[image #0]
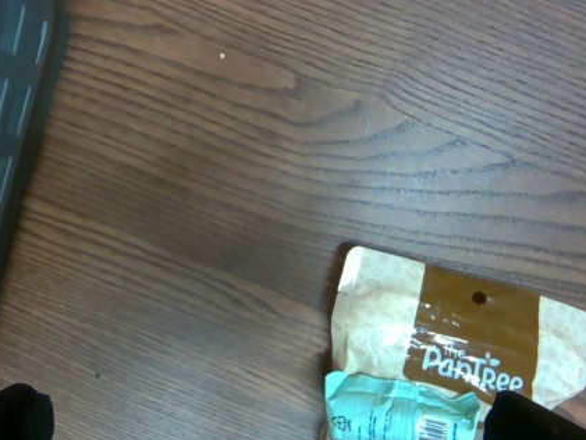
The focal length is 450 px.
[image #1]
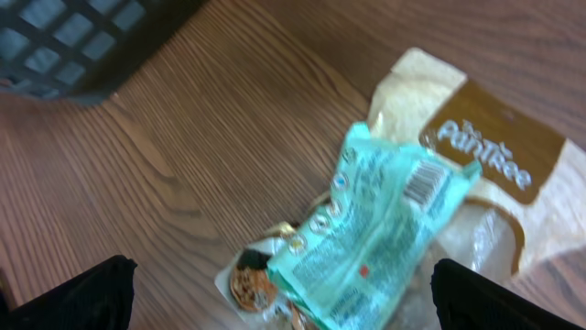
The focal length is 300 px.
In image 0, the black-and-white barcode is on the right.
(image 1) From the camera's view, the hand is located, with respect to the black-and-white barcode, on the left.
